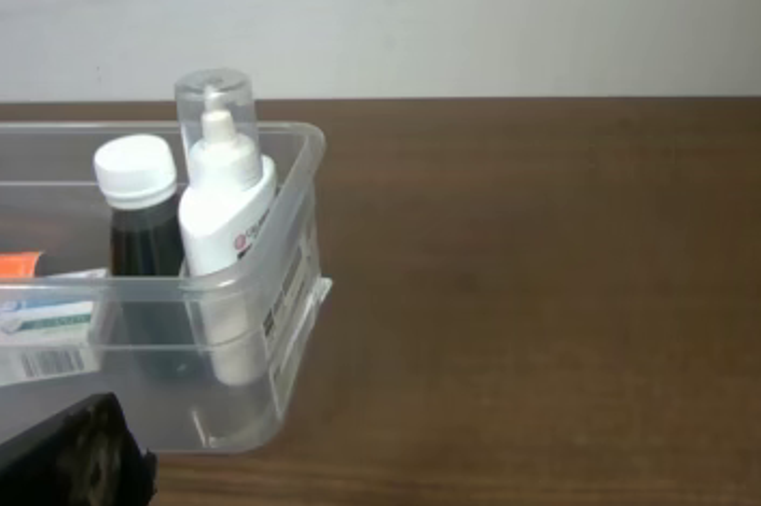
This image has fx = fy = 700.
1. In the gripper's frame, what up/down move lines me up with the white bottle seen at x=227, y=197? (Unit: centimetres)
Down: 5.8 cm
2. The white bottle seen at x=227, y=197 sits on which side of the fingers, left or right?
Left
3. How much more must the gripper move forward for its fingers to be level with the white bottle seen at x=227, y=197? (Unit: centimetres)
18.9 cm
